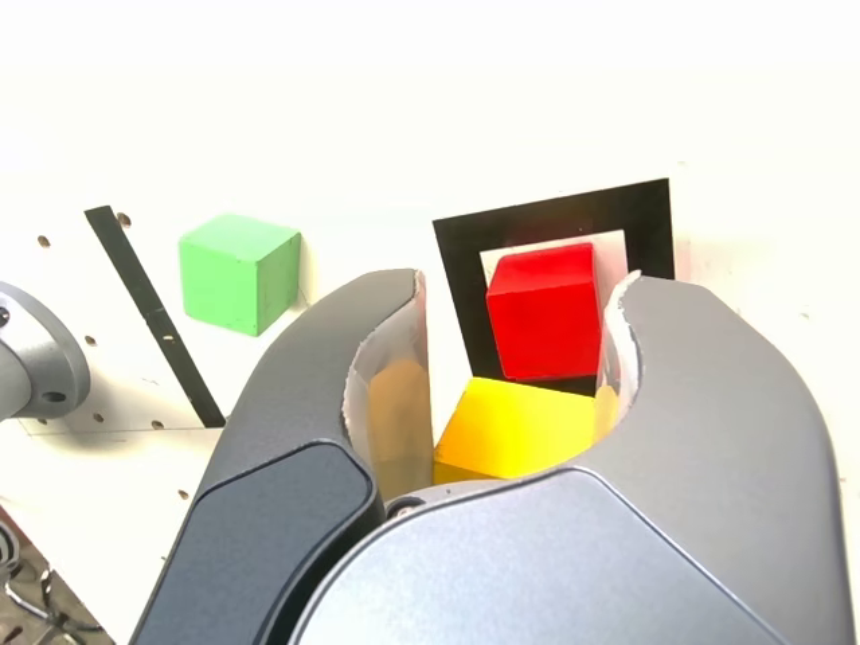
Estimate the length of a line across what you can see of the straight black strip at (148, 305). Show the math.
True span ≈ 14.7 cm
Endpoints: (96, 208), (214, 426)
Apparent span = √((214 − 96)² + (426 − 208)²) = 248 px
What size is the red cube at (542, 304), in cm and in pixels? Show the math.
True span ≈ 5.3 cm
Endpoints: (537, 252), (550, 378)
Apparent span = √((550 − 537)² + (378 − 252)²) = 127 px
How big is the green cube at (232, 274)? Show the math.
True span ≈ 5.3 cm
Endpoints: (181, 271), (298, 278)
Apparent span = √((298 − 181)² + (278 − 271)²) = 117 px
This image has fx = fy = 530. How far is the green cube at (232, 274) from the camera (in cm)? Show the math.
Distance = focal length × true span ÷ apparent span = 530 × 5.3 ÷ 117 = 24.0 cm
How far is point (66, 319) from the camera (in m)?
0.33
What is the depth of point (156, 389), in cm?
33.7
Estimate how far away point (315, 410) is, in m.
0.08
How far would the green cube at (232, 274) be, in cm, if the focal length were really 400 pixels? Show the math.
Distance = focal length × true span ÷ apparent span = 400 × 5.3 ÷ 117 = 18.1 cm
